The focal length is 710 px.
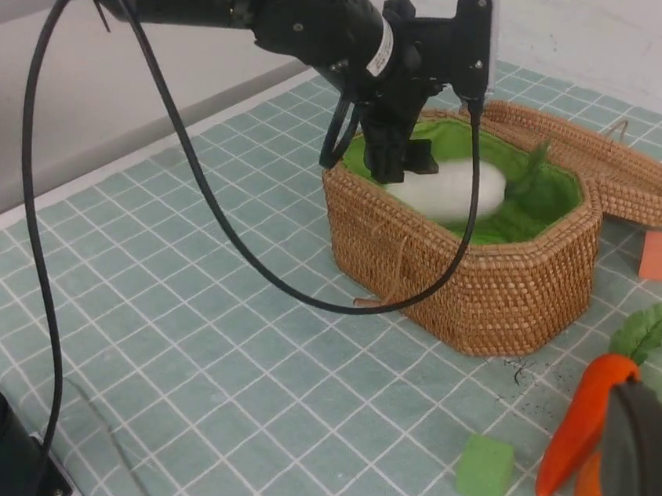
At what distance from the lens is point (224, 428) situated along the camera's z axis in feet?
2.04

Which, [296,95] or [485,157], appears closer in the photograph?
[485,157]

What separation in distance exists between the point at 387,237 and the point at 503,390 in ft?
0.55

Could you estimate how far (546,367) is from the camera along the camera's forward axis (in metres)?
0.62

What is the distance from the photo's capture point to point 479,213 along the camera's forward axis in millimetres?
668

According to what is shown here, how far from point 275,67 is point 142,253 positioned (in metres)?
0.42

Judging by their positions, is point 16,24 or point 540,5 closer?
point 540,5

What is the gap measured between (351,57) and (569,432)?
0.33 metres

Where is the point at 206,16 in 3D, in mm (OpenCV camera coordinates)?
(-71, -134, 424)

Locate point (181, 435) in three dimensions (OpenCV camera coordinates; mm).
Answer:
(-128, 162, 624)

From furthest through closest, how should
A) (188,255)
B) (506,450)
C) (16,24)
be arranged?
(16,24) → (188,255) → (506,450)

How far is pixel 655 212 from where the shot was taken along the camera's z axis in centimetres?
66.0

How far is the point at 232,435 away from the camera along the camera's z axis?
616 mm

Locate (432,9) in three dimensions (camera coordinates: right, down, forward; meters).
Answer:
(0.155, -0.364, 1.087)

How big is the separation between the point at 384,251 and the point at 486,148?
0.487 feet

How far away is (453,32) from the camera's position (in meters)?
0.49

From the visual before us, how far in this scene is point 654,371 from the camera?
0.60 m

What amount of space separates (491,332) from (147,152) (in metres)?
0.60

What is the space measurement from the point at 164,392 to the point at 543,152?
41.0 centimetres

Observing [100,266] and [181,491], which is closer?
[181,491]

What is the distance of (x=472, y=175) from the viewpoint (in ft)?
2.01

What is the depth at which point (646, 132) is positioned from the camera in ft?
2.93

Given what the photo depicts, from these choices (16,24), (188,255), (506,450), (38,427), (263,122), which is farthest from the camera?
(16,24)
